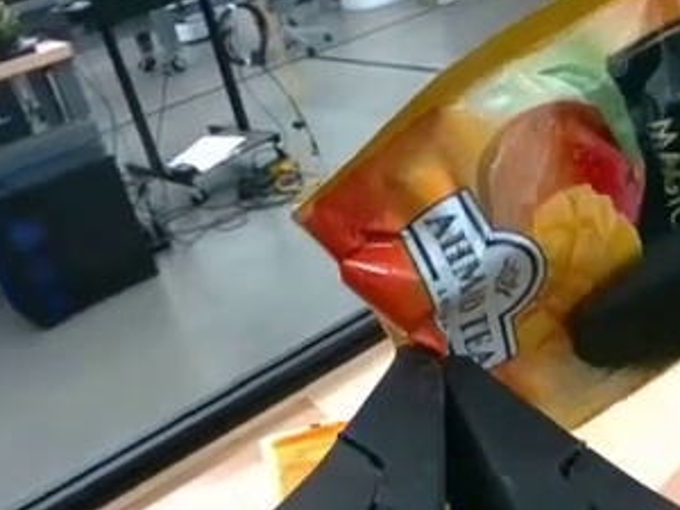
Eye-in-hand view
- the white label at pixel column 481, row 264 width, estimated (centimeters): 2.0
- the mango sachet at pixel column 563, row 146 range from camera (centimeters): 11.9
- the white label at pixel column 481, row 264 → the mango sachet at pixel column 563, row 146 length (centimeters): 2.3
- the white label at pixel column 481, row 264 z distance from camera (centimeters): 11.7
